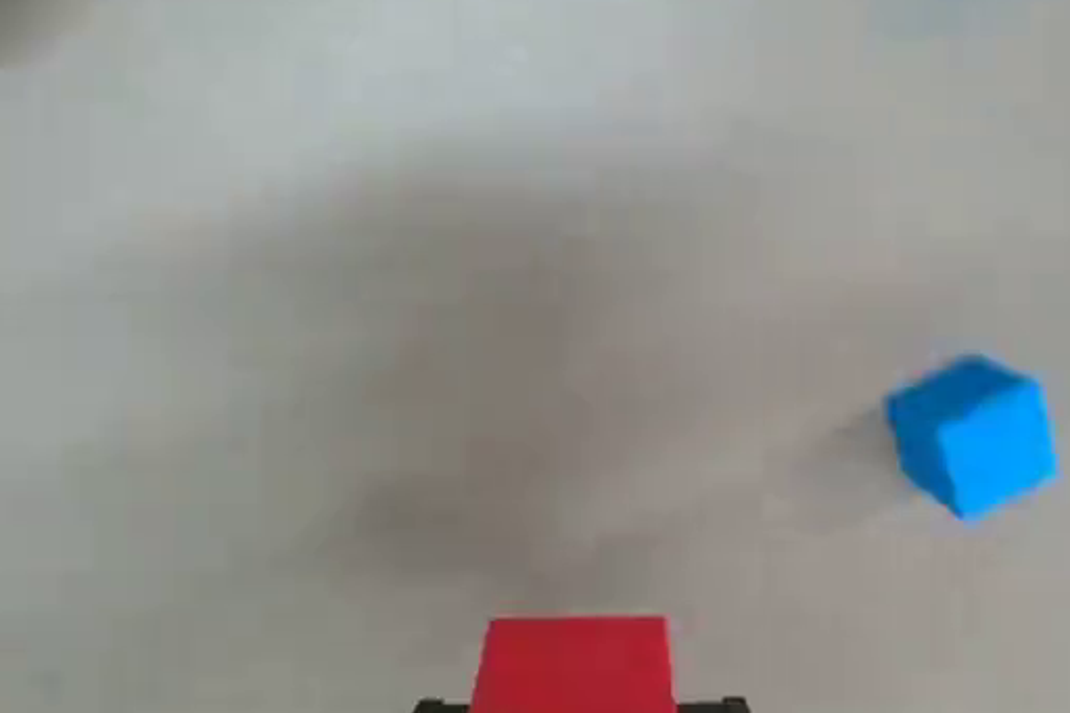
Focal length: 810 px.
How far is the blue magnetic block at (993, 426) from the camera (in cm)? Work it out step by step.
Real span: about 5.3 cm
Opposite edges: (902, 472), (1046, 400)
Apparent span = sqrt((1046 - 902)^2 + (472 - 400)^2) = 161 px
Distance from the camera = focal length * real span / apparent span = 810 * 5.3 / 161 = 26.7 cm
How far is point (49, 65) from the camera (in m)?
0.194
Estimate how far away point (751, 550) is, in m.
0.287
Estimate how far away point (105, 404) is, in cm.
22.5
